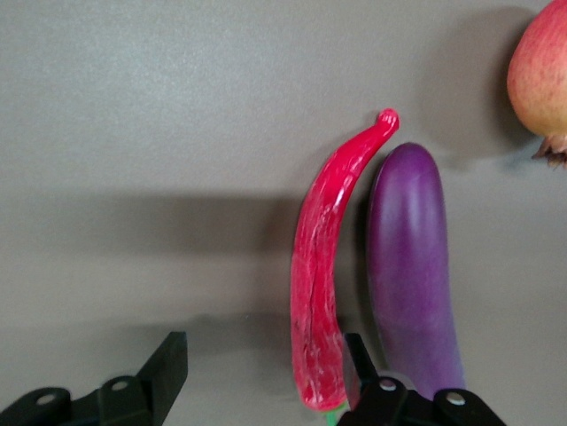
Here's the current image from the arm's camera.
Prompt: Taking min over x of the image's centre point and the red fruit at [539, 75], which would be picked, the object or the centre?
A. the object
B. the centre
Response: B. the centre

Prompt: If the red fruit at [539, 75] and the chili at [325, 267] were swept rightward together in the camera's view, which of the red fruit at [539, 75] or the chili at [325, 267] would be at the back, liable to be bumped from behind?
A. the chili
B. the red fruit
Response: A. the chili

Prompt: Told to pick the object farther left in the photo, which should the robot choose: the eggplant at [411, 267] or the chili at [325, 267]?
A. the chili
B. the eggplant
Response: A. the chili

